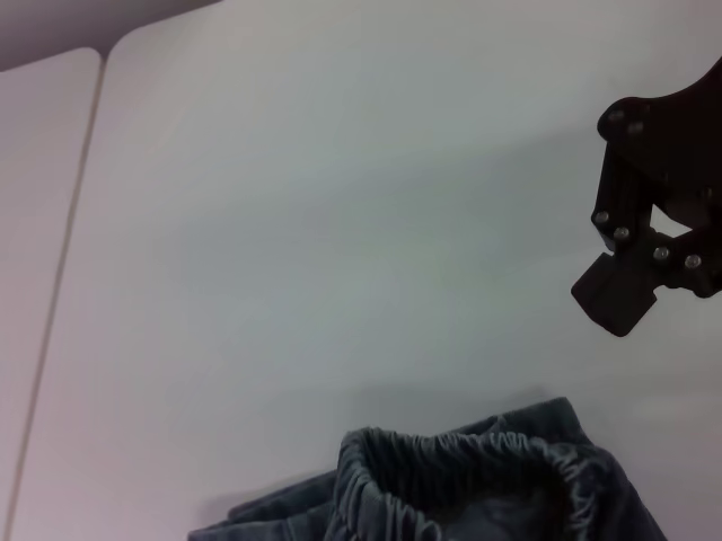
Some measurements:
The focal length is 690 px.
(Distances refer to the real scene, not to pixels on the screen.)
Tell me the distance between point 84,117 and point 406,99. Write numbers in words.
Twenty-seven centimetres
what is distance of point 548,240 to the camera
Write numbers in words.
Thirty-seven centimetres
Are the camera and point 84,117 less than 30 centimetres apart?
No
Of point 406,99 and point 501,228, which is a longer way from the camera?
Point 406,99
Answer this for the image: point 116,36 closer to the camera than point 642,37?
No
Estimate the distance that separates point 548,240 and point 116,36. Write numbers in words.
Forty-five centimetres
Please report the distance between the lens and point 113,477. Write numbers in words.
Forty centimetres
